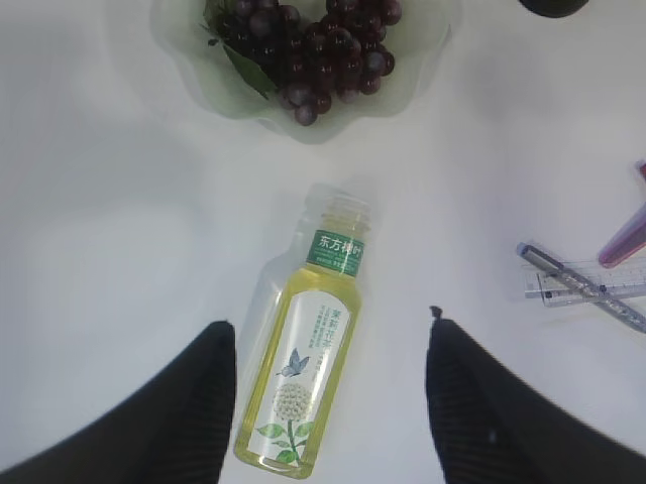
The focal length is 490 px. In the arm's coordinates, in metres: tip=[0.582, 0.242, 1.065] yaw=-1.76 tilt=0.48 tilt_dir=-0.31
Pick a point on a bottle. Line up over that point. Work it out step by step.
Bottle: pixel (304, 387)
Where the gripper would land: (307, 306)
Error right in the image ≈ -0.002 m
Error up in the image ≈ -0.055 m
Image right, in the arm's axes = (cos(yaw), sin(yaw)) = (cos(-1.76), sin(-1.76)) = (-0.188, -0.982)
Image up, in the arm's axes = (-sin(yaw), cos(yaw)) = (0.982, -0.188)
Move = error right × image right + error up × image up = -0.002 × (-0.188, -0.982) + (-0.055) × (0.982, -0.188) = (-0.054, 0.012) m
Goal = tip + move = (0.582, 0.242) + (-0.054, 0.012) = (0.528, 0.254) m
Length of the move = √((-0.054)² + 0.012²) = 0.055 m
Lined up before the move (within 0.02 m)? 0.055 ≥ 0.02, so no
